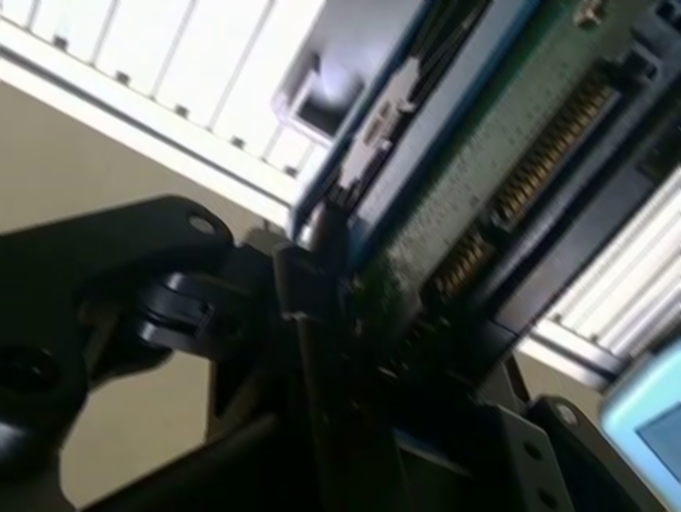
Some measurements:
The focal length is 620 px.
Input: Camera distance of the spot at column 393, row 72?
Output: ~17.4cm
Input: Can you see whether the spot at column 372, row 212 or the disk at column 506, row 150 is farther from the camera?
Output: the spot at column 372, row 212
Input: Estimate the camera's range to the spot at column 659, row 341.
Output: ~48.9cm
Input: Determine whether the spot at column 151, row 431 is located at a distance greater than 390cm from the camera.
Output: no
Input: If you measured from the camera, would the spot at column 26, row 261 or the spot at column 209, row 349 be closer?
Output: the spot at column 26, row 261
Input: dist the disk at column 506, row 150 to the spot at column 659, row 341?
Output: ~46.0cm
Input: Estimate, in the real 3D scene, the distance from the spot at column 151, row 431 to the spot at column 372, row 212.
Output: ~166.4cm
